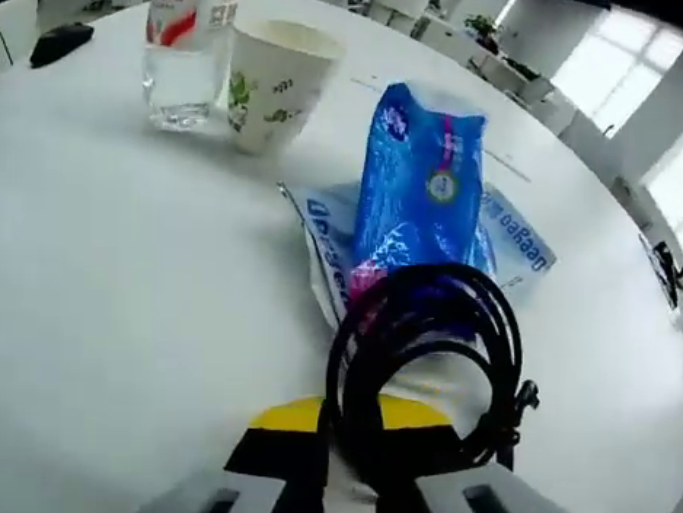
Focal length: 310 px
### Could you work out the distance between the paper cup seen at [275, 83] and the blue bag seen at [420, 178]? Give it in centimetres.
Looks like 9.3 centimetres.

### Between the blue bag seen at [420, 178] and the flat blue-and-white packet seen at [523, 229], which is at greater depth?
That's the flat blue-and-white packet.

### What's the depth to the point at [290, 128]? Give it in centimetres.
Roughly 18.0 centimetres from the viewpoint.

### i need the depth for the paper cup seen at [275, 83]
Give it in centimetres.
Approximately 14.6 centimetres.

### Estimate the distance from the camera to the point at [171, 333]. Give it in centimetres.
I'd say 11.6 centimetres.

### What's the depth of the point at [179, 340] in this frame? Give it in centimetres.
Roughly 11.6 centimetres.

